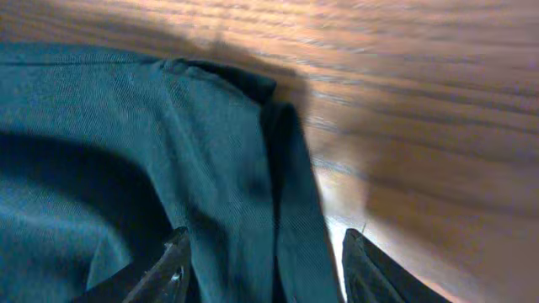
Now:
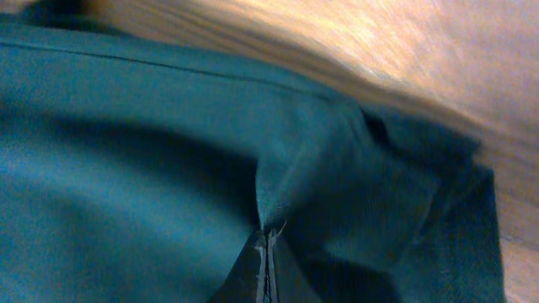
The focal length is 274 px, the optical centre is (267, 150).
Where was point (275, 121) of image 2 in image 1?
[124, 102]
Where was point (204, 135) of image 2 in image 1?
[71, 129]
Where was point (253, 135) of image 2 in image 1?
[110, 119]
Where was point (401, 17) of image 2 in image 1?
out of view
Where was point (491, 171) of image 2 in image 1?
[289, 104]
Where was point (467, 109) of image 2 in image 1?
[265, 52]
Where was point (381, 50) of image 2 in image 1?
[194, 13]
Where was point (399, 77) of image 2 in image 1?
[211, 36]
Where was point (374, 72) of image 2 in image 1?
[191, 36]
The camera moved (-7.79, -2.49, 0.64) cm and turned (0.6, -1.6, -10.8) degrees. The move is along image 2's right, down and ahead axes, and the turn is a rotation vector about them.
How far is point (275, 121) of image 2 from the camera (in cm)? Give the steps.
Same point in image 1: (124, 102)
Lens distortion: small
Corrected for the turn = (124, 102) rotated by (-0.6, 1.6, 10.8) degrees = (145, 81)
Shift in x = 145 - 275 = -130 px
Pixels from centre = 145 - 267 = -122 px
Depth = (focal length * move right - pixels from centre * move ahead) / shift = (274 * (-7.79) - (-122) * 0.64) / (-130) = (-2134.46 - (-78.08)) / (-130) = -2056.38 / (-130) = 15.8 cm
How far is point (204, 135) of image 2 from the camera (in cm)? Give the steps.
Same point in image 1: (71, 129)
Lens distortion: small
Corrected for the turn = (71, 129) rotated by (-0.6, 1.6, 10.8) degrees = (89, 97)
Shift in x = 89 - 204 = -115 px
Pixels from centre = 89 - 267 = -178 px
Depth = (focal length * move right - pixels from centre * move ahead) / shift = (274 * (-7.79) - (-178) * 0.64) / (-115) = (-2134.46 - (-113.92)) / (-115) = -2020.54 / (-115) = 17.6 cm
